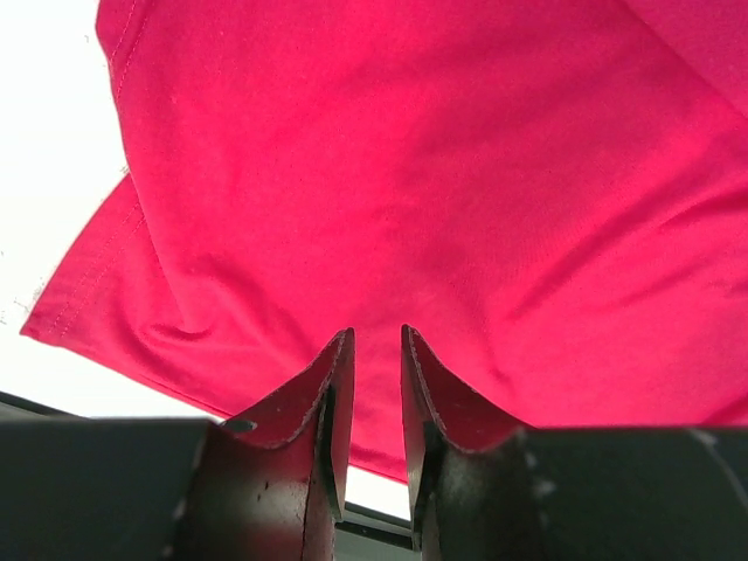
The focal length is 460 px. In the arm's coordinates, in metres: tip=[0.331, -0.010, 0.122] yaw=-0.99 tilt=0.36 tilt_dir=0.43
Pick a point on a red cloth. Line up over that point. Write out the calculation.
Red cloth: at (510, 178)
Where the gripper would land: (365, 212)
Offset right in the picture ≈ 0.076 m
Offset up in the picture ≈ 0.017 m
Picture right, in the arm's axes = (cos(yaw), sin(yaw)) = (cos(-0.99), sin(-0.99)) = (0.549, -0.836)
Picture up, in the arm's axes = (-sin(yaw), cos(yaw)) = (0.836, 0.549)
Move = offset right × picture right + offset up × picture up = 0.076 × (0.549, -0.836) + 0.017 × (0.836, 0.549) = (0.056, -0.054) m
Target = tip + move = (0.331, -0.010) + (0.056, -0.054) = (0.387, -0.064) m
Length of the move = √(0.056² + (-0.054)²) = 0.078 m
Lined up to begin with (within 0.02 m)? 0.078 ≥ 0.02, so no
